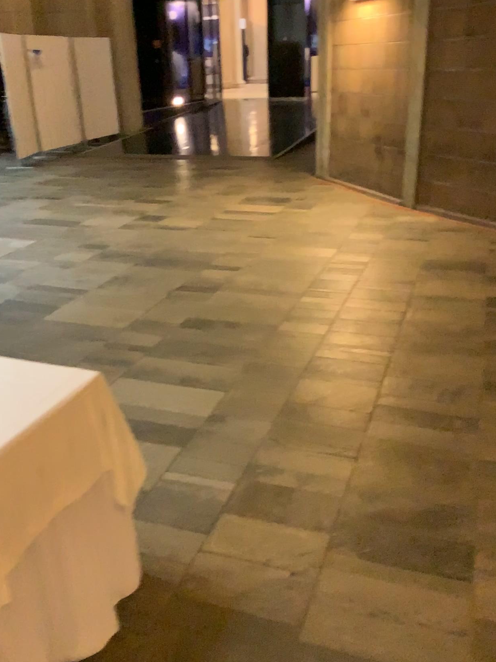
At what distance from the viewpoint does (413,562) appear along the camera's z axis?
205cm

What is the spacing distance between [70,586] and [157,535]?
524mm

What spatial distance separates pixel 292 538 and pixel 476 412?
1189 millimetres

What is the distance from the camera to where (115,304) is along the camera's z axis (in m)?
4.29

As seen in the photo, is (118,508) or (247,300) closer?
(118,508)

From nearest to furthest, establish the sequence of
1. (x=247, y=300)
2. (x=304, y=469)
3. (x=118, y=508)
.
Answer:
(x=118, y=508) < (x=304, y=469) < (x=247, y=300)

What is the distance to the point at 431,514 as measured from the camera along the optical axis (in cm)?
226

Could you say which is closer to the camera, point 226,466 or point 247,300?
point 226,466

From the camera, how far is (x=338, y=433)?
109 inches

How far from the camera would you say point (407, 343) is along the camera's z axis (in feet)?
11.8

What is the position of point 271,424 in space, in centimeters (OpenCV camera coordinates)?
(11, 42, 285)

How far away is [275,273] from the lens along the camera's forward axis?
186 inches

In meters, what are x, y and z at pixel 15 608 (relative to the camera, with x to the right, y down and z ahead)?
(-0.54, 0.65, 1.50)

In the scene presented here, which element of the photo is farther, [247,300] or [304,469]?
[247,300]

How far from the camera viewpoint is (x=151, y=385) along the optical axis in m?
3.22

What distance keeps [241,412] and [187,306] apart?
1.41 metres

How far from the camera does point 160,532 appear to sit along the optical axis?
7.22 feet

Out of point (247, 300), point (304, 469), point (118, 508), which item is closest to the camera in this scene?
point (118, 508)

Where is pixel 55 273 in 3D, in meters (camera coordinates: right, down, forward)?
(-1.48, -0.44, 4.88)

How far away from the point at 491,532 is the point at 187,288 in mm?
2832

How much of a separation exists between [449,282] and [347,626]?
3101mm

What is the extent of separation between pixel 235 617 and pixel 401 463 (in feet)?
3.25

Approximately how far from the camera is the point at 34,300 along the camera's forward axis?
439cm
